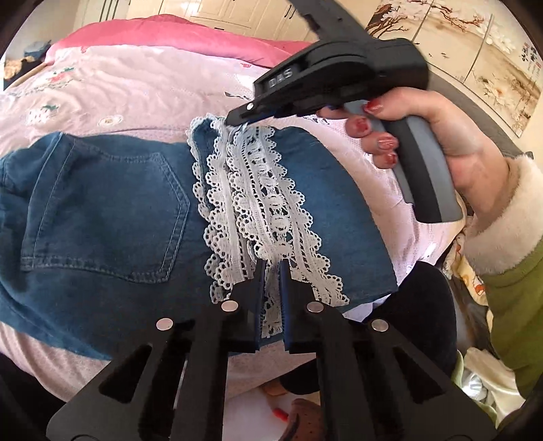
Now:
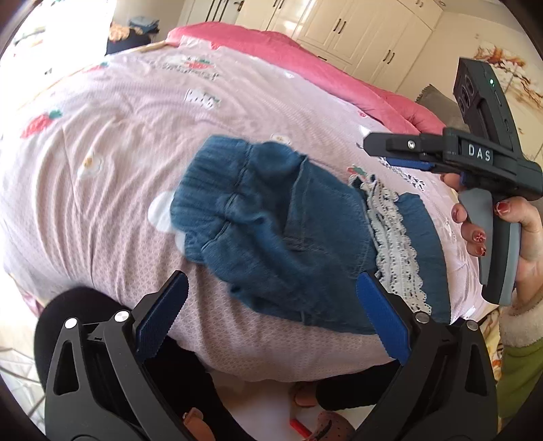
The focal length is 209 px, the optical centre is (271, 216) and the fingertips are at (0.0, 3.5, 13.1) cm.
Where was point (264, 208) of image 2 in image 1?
[5, 228]
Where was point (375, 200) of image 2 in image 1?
[219, 147]
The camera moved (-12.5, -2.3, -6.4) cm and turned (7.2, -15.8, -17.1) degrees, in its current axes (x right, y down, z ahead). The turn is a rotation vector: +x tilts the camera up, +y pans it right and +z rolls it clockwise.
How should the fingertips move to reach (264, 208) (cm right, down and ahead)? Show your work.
In image 1: (5, 228)
Lens distortion: too large to triangulate
Estimated depth ≈ 14.5 cm
Right of the camera = (x − centre x) × depth ÷ focal length = (264 − 271) × 14.5 ÷ 209 = -0.5 cm
Down from the camera = (y − centre y) × depth ÷ focal length = (208 − 216) × 14.5 ÷ 209 = -0.6 cm
Offset = (right, down, depth) − fingertips = (-0.5, -0.6, 14.5) − (0.0, 3.5, 13.1) = (-0.5, -4.1, 1.4) cm
Between the fingers? no
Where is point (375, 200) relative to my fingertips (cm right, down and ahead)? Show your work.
In image 1: (219, 147)
Lens distortion: too large to triangulate
Estimated depth ≈ 24.7 cm
Right of the camera ≈ 13.6 cm
Down from the camera ≈ -2.1 cm
Offset = (right, down, depth) − fingertips = (13.6, -2.1, 24.7) − (0.0, 3.5, 13.1) = (13.6, -5.6, 11.6) cm
Between the fingers? no
